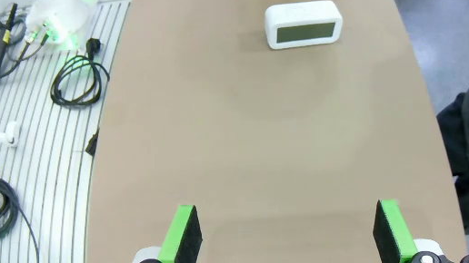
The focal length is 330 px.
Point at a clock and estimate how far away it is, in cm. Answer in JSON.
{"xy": [304, 24], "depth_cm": 56.6}
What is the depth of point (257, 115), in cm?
54.4
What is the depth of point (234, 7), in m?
0.663
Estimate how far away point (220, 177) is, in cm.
49.0
